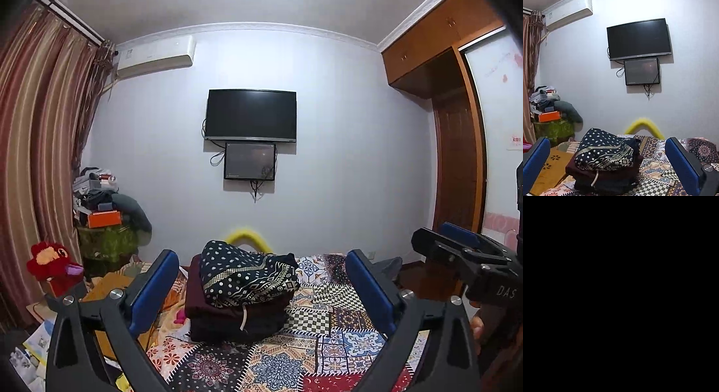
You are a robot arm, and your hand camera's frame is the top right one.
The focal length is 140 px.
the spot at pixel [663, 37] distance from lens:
1.3 m.
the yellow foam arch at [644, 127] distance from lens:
1.5 m.
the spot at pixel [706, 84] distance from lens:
1.3 m.
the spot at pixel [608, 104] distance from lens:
1.7 m.
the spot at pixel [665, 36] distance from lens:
1.3 m.
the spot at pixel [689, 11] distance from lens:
1.2 m.
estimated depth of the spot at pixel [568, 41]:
1.7 m.
